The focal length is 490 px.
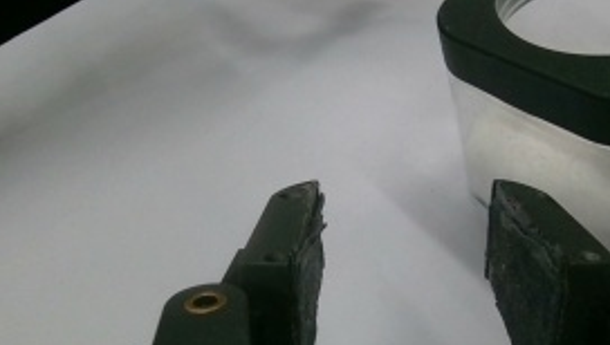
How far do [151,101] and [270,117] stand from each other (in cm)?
9.5

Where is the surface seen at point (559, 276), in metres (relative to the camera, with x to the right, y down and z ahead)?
(0.037, 0.015, 0.067)

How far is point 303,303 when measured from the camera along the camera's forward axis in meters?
0.078

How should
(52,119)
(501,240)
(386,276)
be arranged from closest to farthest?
(501,240) → (386,276) → (52,119)

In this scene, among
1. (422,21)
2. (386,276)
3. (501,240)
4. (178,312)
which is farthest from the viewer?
(422,21)

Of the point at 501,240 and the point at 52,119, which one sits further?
the point at 52,119

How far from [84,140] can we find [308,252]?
276 mm

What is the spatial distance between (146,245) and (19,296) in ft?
0.217

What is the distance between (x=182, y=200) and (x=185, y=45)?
15.1 cm

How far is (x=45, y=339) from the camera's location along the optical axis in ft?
0.725

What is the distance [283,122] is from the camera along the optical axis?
0.863 ft

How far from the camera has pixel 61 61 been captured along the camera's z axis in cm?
41.0

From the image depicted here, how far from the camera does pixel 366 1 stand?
0.317 m

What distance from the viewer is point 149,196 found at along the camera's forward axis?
0.261m

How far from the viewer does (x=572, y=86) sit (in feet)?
0.332

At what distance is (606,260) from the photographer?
6.5 cm

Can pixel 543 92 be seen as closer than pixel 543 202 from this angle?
No

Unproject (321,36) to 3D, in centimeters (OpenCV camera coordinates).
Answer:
(1.2, -8.4, 30.6)

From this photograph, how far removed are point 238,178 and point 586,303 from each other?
0.639 feet

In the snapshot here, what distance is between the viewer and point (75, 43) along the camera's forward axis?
426 millimetres

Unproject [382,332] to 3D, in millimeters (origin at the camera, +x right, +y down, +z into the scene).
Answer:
(27, 56, 166)

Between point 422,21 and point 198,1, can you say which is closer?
point 422,21

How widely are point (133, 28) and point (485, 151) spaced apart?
33.4cm
